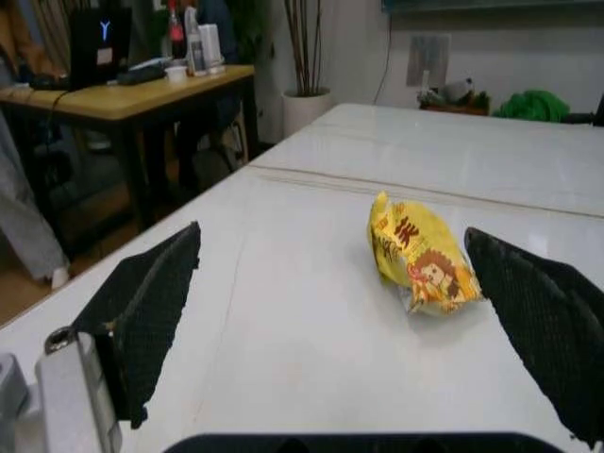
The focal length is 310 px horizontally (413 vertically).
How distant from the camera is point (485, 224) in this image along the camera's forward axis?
346 mm

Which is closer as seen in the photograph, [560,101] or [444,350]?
[444,350]

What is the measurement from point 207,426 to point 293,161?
0.370 m

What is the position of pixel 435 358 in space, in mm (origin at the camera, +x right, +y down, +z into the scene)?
(98, 70, 221)

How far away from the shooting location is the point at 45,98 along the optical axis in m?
1.233

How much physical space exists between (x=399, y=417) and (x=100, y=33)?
1721mm

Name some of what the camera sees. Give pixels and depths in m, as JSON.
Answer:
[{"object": "yellow wrapper", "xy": [420, 255], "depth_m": 0.251}]

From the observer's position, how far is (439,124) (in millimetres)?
627

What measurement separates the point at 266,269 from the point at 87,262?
1.879 m

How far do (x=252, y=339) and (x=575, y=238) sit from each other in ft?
1.114

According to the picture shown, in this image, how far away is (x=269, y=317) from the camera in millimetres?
258

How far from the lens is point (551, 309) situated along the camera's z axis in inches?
3.25

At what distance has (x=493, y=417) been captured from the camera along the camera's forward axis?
188 mm

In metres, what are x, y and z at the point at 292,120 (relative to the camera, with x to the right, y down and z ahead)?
(-0.060, -0.607, 2.269)

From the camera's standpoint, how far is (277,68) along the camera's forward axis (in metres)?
2.725

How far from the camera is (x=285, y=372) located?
21.9 cm

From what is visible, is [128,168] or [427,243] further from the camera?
[128,168]

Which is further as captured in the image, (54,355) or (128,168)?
(128,168)
